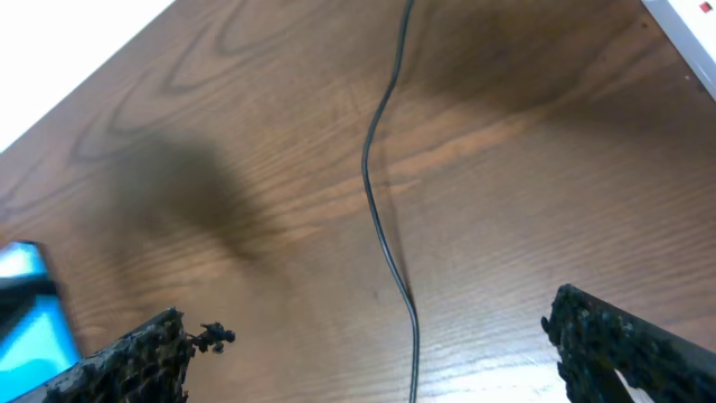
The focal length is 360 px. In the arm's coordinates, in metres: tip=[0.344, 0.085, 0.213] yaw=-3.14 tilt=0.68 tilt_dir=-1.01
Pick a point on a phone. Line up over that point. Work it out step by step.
Phone: pixel (38, 346)
Spot straight below the gripper: (463, 277)
Error right in the image ≈ -0.224 m
Error up in the image ≈ -0.037 m
Image right, in the arm's axes = (cos(yaw), sin(yaw)) = (cos(-3.14), sin(-3.14)) = (-1.000, -0.002)
Image up, in the arm's axes = (-sin(yaw), cos(yaw)) = (0.002, -1.000)
Move = error right × image right + error up × image up = -0.224 × (-1.000, -0.002) + (-0.037) × (0.002, -1.000) = (0.224, 0.037) m
New position = tip + move = (0.344, 0.085) + (0.224, 0.037) = (0.568, 0.122) m
Length of the move = √(0.224² + 0.037²) = 0.227 m
Lined up before moving (within 0.02 m)? 0.227 ≥ 0.02, so no
